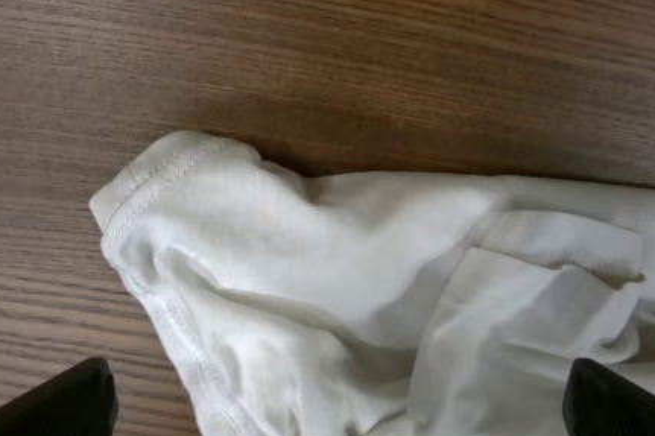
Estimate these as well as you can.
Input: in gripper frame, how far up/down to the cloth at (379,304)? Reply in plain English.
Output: Go 0.045 m down.
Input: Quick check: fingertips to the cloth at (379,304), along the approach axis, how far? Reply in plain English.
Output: 0.085 m from the fingertips.
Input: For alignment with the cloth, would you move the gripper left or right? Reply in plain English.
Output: For the cloth, it's right.
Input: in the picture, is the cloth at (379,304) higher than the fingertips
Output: Yes.
